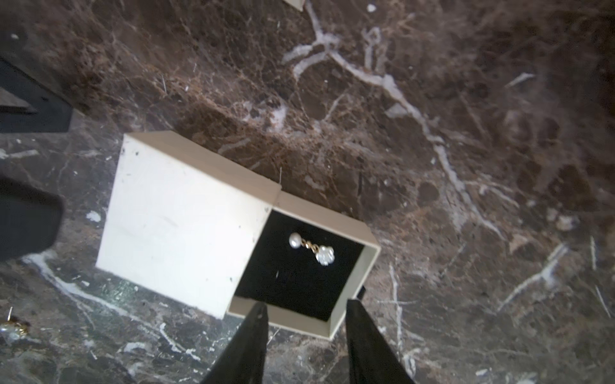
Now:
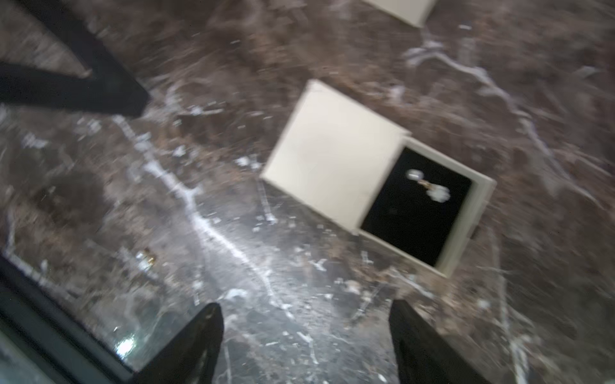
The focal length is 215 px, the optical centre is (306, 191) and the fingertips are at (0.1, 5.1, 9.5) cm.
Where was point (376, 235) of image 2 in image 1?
[258, 302]
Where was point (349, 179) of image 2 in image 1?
[209, 266]
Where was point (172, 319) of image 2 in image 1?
[74, 372]
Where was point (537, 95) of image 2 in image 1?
[456, 114]
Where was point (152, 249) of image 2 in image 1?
[20, 317]
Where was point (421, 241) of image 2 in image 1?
[311, 299]
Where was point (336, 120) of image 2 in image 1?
[174, 194]
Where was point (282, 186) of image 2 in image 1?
[124, 276]
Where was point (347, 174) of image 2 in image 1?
[204, 260]
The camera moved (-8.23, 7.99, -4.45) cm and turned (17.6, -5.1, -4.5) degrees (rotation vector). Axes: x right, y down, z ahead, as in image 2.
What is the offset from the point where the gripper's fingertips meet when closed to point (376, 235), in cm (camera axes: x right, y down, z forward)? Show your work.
Match in image 1: (258, 302)
Lens distortion: small
Corrected for the turn = (258, 302) rotated by (-17.6, 5.1, 4.5) degrees = (255, 397)
Disparity in y = 397 - 235 = 162 px
Pixels from centre = 397 - 191 = 206 px
Depth = (focal length · move down - pixels from centre · move ahead) / disparity = (215 · 7.99 - 206 · (-4.45)) / 162 = (1717.85 - (-916.7)) / 162 = 2634.55 / 162 = 16.3 cm
Right of the camera = (x - centre x) · depth / focal length = (376 - 306) · 16.3 / 215 = 5.3 cm
Down from the camera = (y - centre y) · depth / focal length = (235 - 191) · 16.3 / 215 = 3.3 cm
Offset = (right, down, depth) - fingertips = (5.3, 3.3, 16.3) - (0.1, 5.1, 9.5) = (5.2, -1.8, 6.8) cm
If I closed now, would that point be between the fingertips? no
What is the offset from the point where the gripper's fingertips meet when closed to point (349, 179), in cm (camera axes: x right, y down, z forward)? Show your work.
Match in image 1: (209, 266)
Lens distortion: small
Corrected for the turn = (209, 266) rotated by (-17.6, 5.1, 4.5) degrees = (208, 338)
Disparity in y = 338 - 179 = 159 px
Pixels from centre = 338 - 191 = 147 px
Depth = (focal length · move down - pixels from centre · move ahead) / disparity = (215 · 7.99 - 147 · (-4.45)) / 159 = (1717.85 - (-654.15)) / 159 = 2372 / 159 = 14.9 cm
Right of the camera = (x - centre x) · depth / focal length = (349 - 306) · 14.9 / 215 = 3.0 cm
Down from the camera = (y - centre y) · depth / focal length = (179 - 191) · 14.9 / 215 = -0.8 cm
Offset = (right, down, depth) - fingertips = (3.0, -0.8, 14.9) - (0.1, 5.1, 9.5) = (2.9, -5.9, 5.4) cm
If I closed now, would that point be between the fingertips? no
